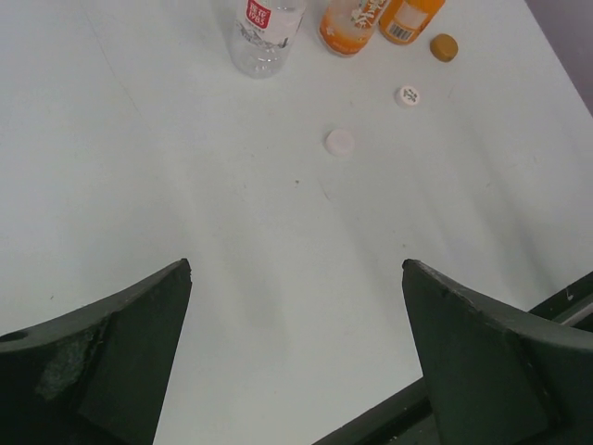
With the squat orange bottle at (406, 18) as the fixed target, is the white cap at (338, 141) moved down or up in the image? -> up
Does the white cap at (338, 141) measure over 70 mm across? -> no
